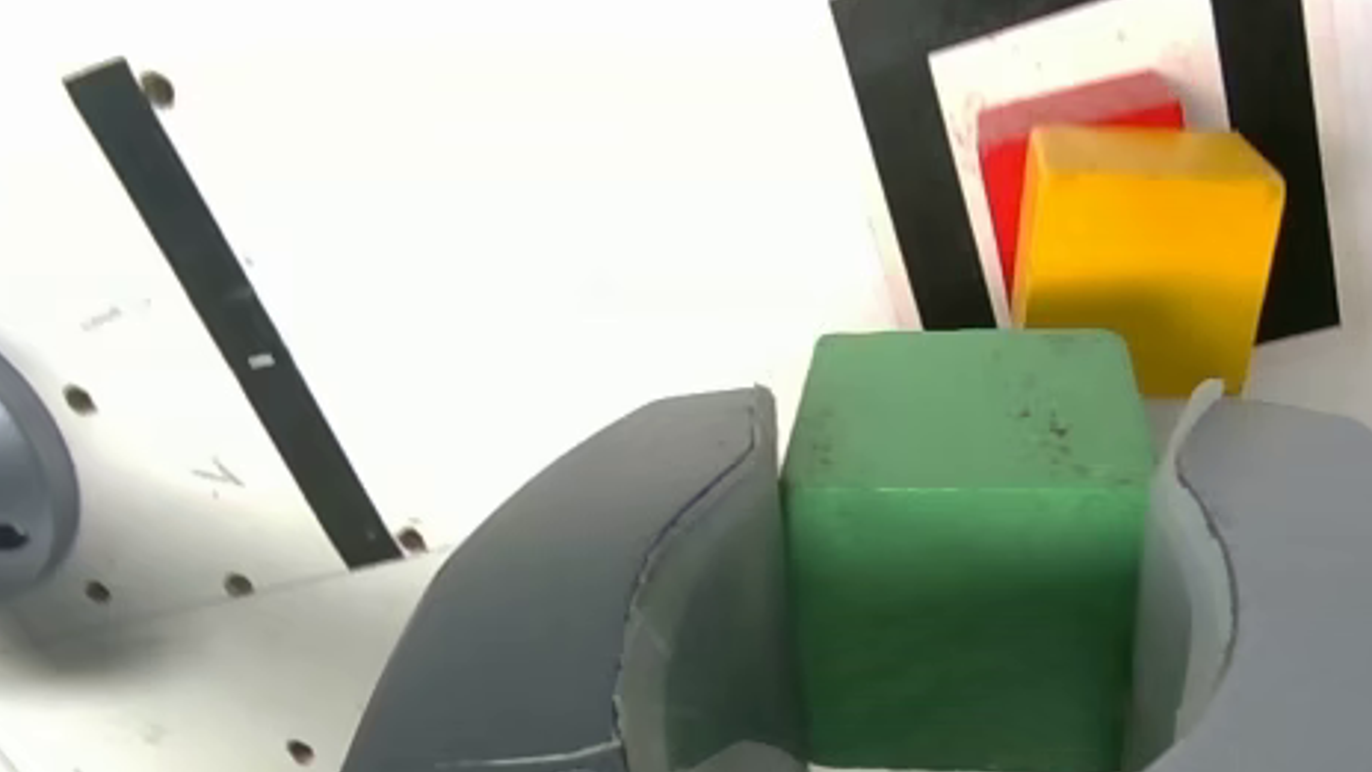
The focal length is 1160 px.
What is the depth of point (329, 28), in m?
0.273
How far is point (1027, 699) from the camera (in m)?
0.119
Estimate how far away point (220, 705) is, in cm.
38.8
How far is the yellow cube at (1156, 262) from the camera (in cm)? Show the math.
Physical size: about 4.2 cm
Edge pixels: (1018, 252), (1266, 270)
Size in pixels = sqrt((1266 - 1018)^2 + (270 - 252)^2) = 249 px
Distance from the camera = focal length * physical size / size in pixels = 1160 * 4.2 / 249 = 19.6 cm
